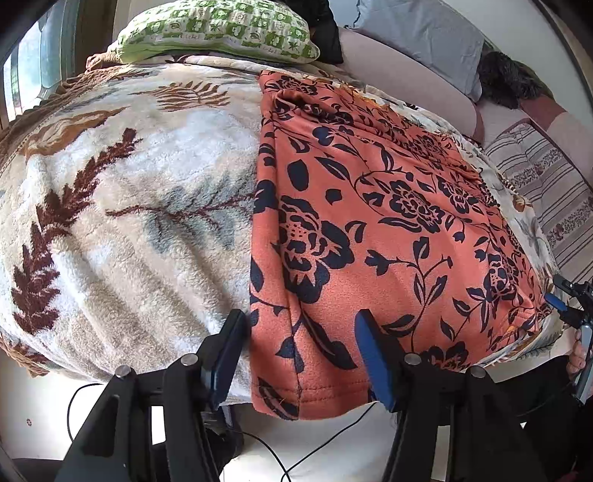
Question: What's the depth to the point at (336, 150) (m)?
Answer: 0.213 metres

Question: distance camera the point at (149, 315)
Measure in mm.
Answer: 101 millimetres

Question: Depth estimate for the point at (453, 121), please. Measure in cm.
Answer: 65.2 centimetres

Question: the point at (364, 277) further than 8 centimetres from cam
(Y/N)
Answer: Y

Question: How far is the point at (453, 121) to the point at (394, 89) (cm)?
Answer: 27.8 centimetres

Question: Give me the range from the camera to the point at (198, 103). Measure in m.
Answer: 0.236 metres

